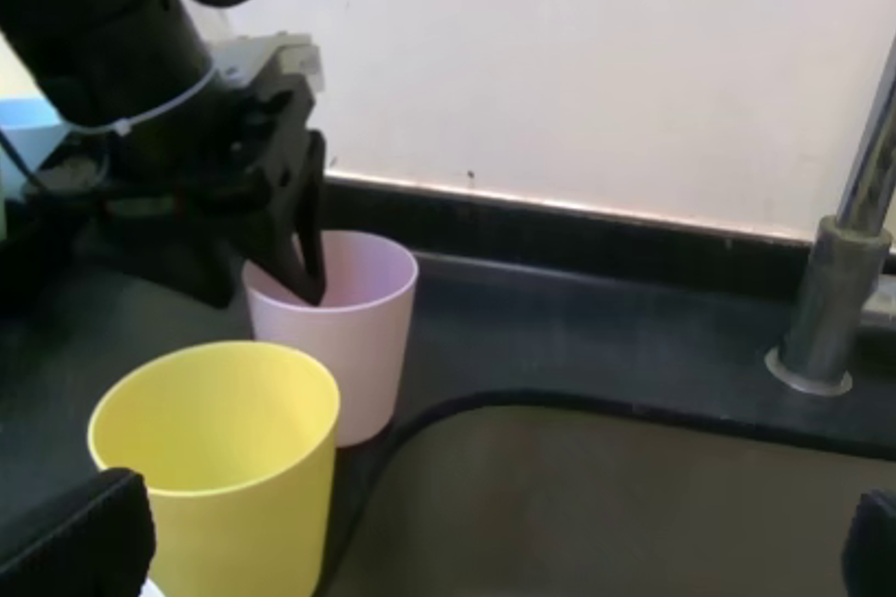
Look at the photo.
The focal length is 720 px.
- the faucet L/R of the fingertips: right
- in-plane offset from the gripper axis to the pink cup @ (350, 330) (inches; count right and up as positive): (-2.7, -3.5)
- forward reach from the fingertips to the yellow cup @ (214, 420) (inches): 5.2
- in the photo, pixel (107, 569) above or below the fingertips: below
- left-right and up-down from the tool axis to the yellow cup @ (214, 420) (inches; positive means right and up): (-4.3, -3.9)
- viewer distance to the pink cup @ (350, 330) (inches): 11.8
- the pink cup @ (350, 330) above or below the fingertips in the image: above
